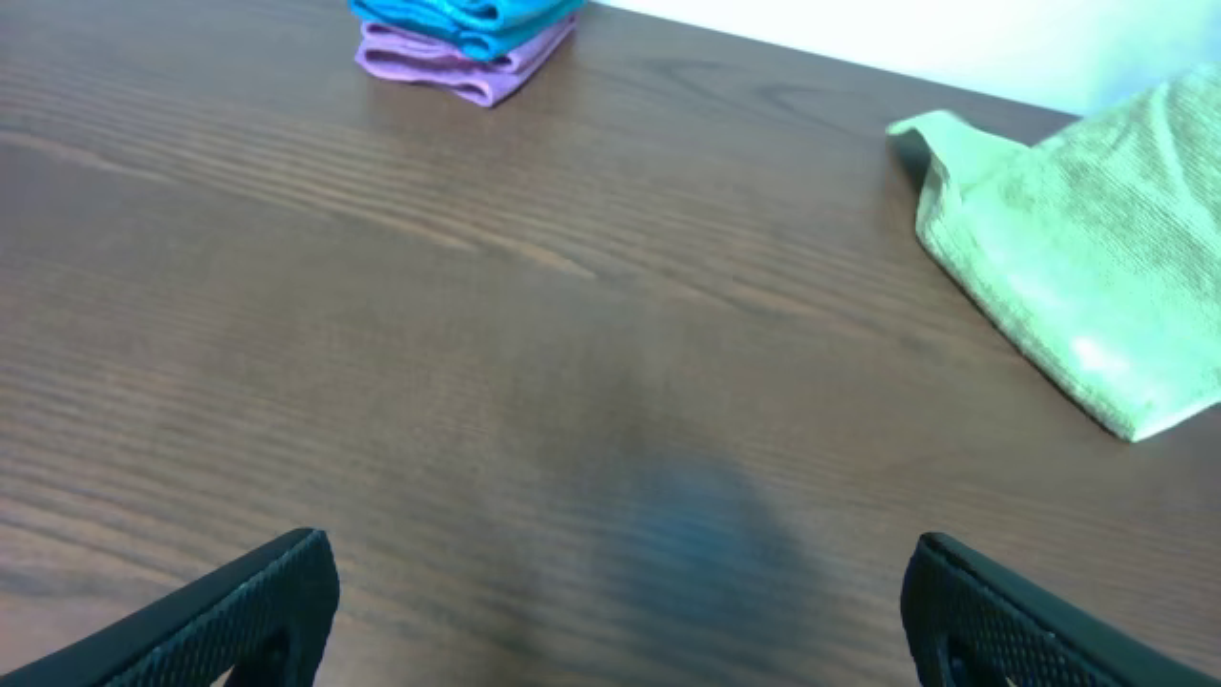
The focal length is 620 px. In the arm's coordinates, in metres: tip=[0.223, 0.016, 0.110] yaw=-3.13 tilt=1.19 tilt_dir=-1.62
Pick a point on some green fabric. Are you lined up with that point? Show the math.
Green fabric: at (1071, 226)
Where the gripper would land, going straight down: below the image
Offset right in the image ≈ 0.277 m
Offset up in the image ≈ 0.250 m
Image right, in the arm's axes = (cos(yaw), sin(yaw)) = (cos(-3.13), sin(-3.13)) = (-1.000, -0.012)
Image up, in the arm's axes = (-sin(yaw), cos(yaw)) = (0.012, -1.000)
Move = offset right * image right + offset up * image up = 0.277 * (-1.000, -0.012) + 0.250 * (0.012, -1.000) = (-0.274, -0.253) m
Goal = tip + move = (0.223, 0.016) + (-0.274, -0.253) = (-0.051, -0.237) m
Distance to move = sqrt((-0.274)^2 + (-0.253)^2) = 0.373 m
Lined up (within 0.02 m)? 0.373 >= 0.02, so no
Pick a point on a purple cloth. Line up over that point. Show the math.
Purple cloth: at (401, 56)
Where the gripper would land, going straight down: below the image
Offset right in the image ≈ -0.129 m
Offset up in the image ≈ 0.374 m
Image right, in the arm's axes = (cos(yaw), sin(yaw)) = (cos(-3.13), sin(-3.13)) = (-1.000, -0.012)
Image up, in the arm's axes = (-sin(yaw), cos(yaw)) = (0.012, -1.000)
Move = offset right * image right + offset up * image up = -0.129 * (-1.000, -0.012) + 0.374 * (0.012, -1.000) = (0.133, -0.372) m
Goal = tip + move = (0.223, 0.016) + (0.133, -0.372) = (0.356, -0.356) m
Distance to move = sqrt(0.133^2 + (-0.372)^2) = 0.395 m
Lined up before the move (within 0.02 m)? 0.395 >= 0.02, so no
